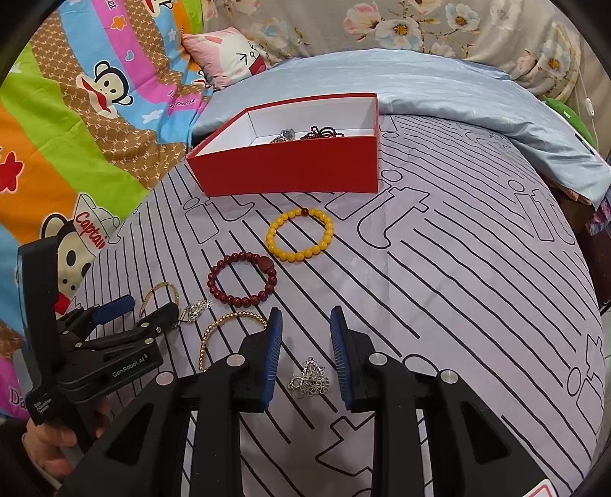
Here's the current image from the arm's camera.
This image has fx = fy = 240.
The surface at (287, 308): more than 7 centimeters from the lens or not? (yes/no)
Yes

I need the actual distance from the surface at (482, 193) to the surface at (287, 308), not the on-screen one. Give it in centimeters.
Roughly 24.2 centimeters.

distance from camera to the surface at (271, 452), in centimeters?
Close to 11.3 centimeters.

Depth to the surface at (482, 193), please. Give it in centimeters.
Looks like 20.6 centimeters.

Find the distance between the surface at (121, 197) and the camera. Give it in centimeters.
33.6 centimeters from the camera.

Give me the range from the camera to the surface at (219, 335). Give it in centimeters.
17.4 centimeters.

